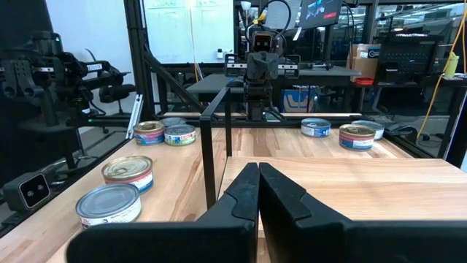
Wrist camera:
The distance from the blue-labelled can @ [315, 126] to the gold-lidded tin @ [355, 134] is 4.8 in.
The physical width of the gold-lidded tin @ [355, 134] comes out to 3.2 in.
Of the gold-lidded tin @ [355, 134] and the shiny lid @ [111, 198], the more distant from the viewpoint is the gold-lidded tin.
